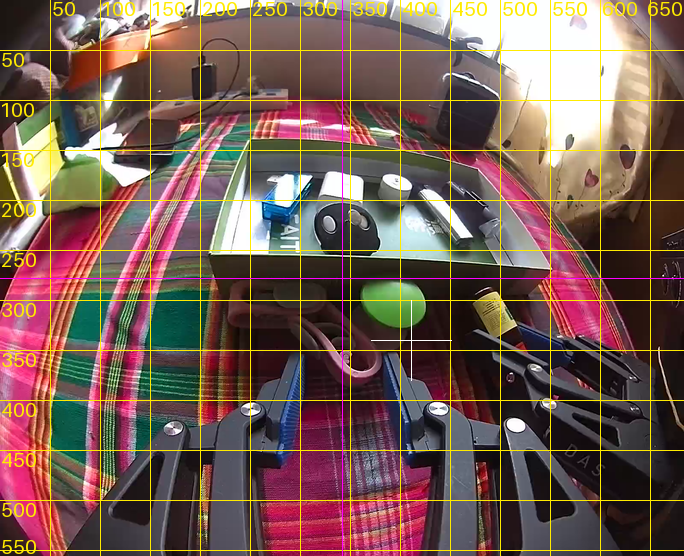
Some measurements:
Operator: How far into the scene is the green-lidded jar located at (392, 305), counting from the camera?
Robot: ~123 millimeters.
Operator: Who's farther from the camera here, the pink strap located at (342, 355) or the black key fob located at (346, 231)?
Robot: The black key fob.
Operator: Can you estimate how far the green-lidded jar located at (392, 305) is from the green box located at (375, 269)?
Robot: ~21 millimeters.
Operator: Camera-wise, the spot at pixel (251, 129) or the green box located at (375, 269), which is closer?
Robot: The green box located at (375, 269).
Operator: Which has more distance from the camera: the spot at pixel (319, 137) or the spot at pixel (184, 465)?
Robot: The spot at pixel (319, 137).
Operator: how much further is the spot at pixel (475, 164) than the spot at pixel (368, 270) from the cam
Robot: ~224 millimeters.
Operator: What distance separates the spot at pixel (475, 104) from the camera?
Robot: ~304 millimeters.
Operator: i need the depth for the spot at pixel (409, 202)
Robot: ~228 millimeters.
